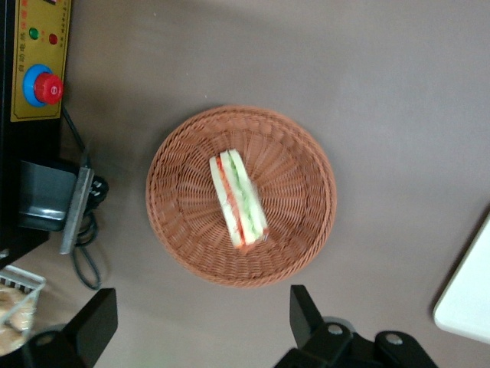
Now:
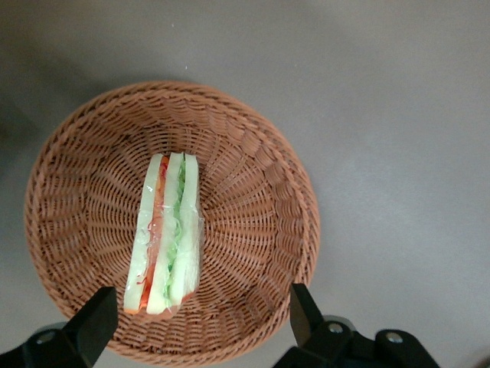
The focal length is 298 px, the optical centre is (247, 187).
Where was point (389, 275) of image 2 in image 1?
[393, 175]
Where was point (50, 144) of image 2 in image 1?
[151, 177]
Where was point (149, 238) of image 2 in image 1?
[230, 206]
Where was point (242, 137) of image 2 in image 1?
[258, 127]
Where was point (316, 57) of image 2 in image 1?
[285, 53]
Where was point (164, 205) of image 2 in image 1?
[230, 186]
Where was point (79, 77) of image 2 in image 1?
[144, 131]
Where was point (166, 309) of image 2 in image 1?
[256, 239]
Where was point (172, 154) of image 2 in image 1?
[221, 154]
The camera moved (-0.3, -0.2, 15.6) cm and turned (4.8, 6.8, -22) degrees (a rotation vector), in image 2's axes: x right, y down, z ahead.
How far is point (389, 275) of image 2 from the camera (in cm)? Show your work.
In image 1: (393, 175)
Lens distortion: small
With the camera's turn undone = (393, 175) rotated by (-4.8, -6.8, 22) degrees = (343, 246)
Disparity in x = 343 - 389 = -46 px
Pixels from centre = 343 - 247 = 96 px
Depth = (focal length · move right - pixels from centre · move ahead) / disparity = (298 · (-0.3) - 96 · 15.6) / (-46) = (-89.4 - 1497.6) / (-46) = -1587 / (-46) = 34.5 cm
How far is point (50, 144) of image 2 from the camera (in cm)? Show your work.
In image 1: (151, 177)
Lens distortion: small
With the camera's turn undone = (151, 177) rotated by (-4.8, -6.8, 22) degrees = (118, 158)
Disparity in x = 118 - 50 = 68 px
Pixels from centre = 118 - 247 = -129 px
Depth = (focal length · move right - pixels from centre · move ahead) / disparity = (298 · (-0.3) - (-129) · 15.6) / 68 = (-89.4 - (-2012.4)) / 68 = 1923 / 68 = 28.3 cm
